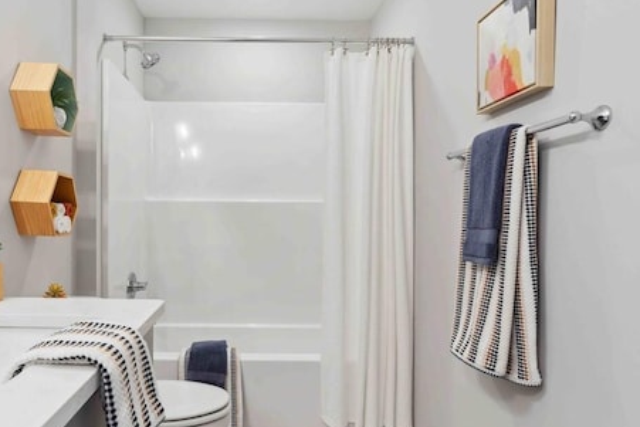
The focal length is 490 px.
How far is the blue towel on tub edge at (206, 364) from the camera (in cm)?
234.2
